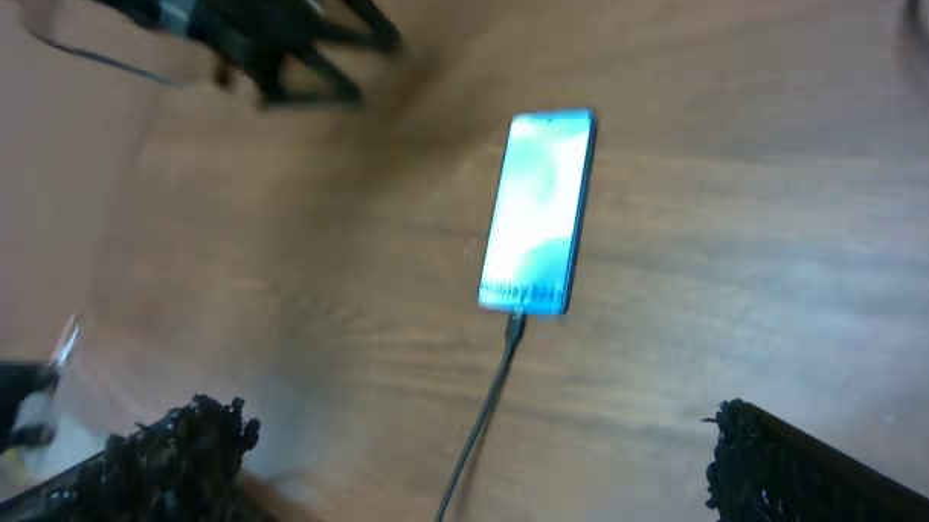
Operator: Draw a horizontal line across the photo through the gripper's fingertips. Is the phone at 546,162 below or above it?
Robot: above
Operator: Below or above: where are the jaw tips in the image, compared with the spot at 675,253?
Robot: below
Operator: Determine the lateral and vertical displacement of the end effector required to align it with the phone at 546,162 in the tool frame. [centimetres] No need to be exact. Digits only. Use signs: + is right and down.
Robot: 5, 3
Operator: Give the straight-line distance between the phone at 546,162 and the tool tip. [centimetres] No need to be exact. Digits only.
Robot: 32
